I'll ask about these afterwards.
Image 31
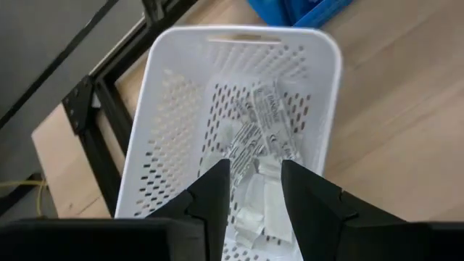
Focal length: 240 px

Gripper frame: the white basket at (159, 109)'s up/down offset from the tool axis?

0.003 m up

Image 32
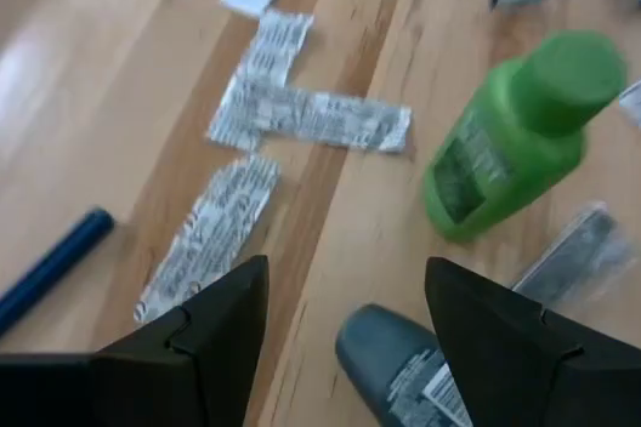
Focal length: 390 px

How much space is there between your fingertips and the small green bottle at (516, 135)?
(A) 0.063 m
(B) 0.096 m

A

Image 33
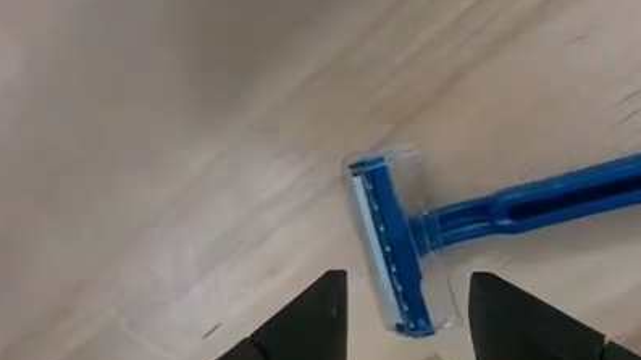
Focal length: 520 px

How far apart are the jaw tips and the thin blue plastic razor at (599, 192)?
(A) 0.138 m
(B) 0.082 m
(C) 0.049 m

C

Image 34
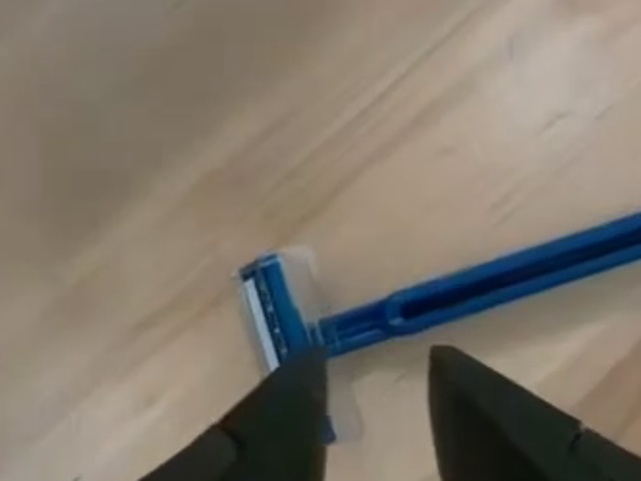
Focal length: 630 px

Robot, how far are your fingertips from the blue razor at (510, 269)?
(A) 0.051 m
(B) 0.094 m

A

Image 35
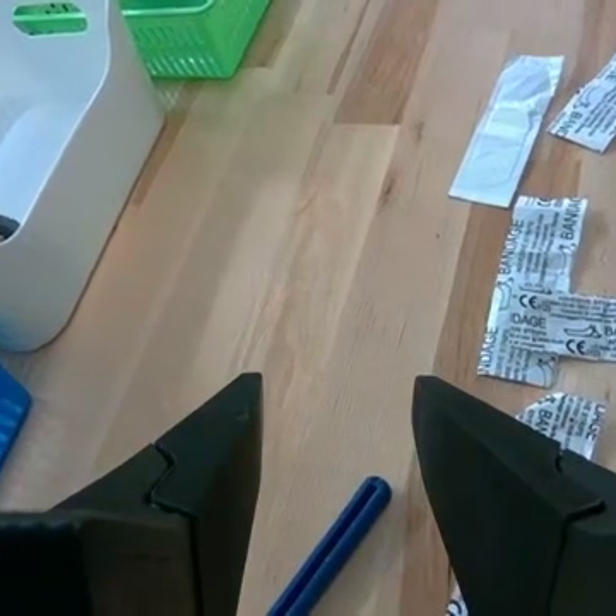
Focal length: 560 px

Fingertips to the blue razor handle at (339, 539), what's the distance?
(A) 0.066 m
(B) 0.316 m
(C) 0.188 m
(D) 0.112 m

D

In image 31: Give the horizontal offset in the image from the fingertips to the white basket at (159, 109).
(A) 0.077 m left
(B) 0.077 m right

A

